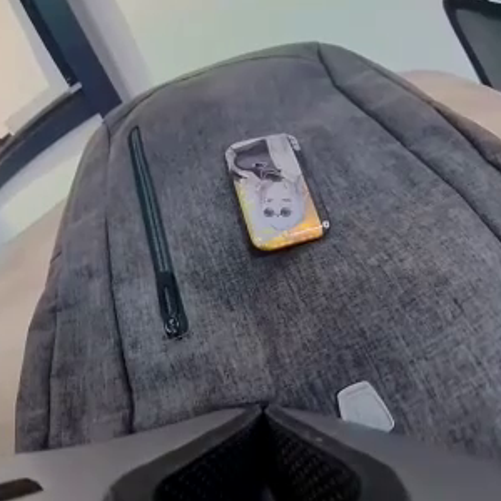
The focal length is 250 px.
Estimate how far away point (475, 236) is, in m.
0.101
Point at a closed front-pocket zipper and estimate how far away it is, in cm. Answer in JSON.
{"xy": [152, 236], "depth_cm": 14.6}
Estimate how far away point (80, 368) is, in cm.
12.0
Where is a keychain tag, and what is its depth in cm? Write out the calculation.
Pixel: (278, 197)
Endpoints: (239, 202), (306, 181)
Size in the image = √((306 - 239)² + (202 - 181)²) = 70 px
Actual size ≈ 3.9 cm
Depth = focal length × actual size / size in the image = 250 × 3.9 / 70 = 13.9 cm
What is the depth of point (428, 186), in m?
0.120
